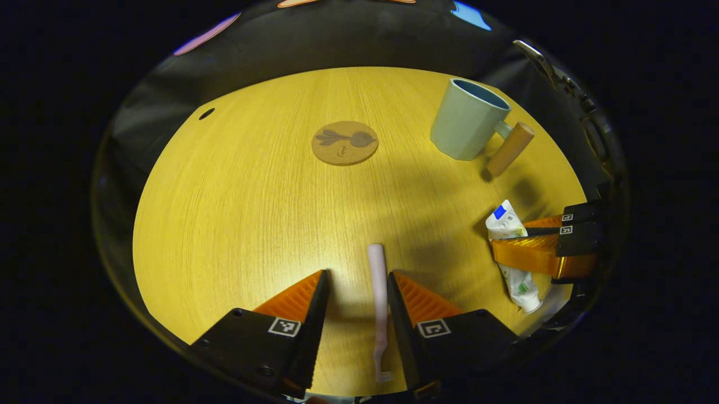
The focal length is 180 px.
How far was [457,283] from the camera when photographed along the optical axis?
13.6cm

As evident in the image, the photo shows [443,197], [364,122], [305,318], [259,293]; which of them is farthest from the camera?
[364,122]

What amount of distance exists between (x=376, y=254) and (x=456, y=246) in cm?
8.0

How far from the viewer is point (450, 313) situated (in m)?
0.077

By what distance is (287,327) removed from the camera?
6.3 centimetres

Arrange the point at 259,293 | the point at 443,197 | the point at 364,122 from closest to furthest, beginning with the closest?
1. the point at 259,293
2. the point at 443,197
3. the point at 364,122

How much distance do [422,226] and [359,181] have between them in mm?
79

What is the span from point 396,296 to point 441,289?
2.42 inches

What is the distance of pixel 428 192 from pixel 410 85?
0.293 m

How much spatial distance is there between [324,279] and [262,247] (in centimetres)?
6.9

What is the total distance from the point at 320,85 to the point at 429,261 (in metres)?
0.382

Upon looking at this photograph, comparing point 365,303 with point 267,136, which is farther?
point 267,136

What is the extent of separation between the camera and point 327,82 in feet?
0.921

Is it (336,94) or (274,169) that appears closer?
(274,169)

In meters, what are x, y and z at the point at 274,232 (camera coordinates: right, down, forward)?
(-0.080, 0.028, 0.154)

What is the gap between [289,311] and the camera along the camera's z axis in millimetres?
82

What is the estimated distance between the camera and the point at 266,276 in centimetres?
13.6

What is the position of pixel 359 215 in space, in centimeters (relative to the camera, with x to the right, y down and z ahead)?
(0.0, 0.9, 16.3)

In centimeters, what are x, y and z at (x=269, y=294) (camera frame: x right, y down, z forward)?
(-8.1, 9.0, 12.9)

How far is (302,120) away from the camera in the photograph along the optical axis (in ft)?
0.724

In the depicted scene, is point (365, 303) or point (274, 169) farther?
point (274, 169)

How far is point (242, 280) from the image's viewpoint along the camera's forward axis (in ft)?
0.434

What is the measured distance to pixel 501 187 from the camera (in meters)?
0.180
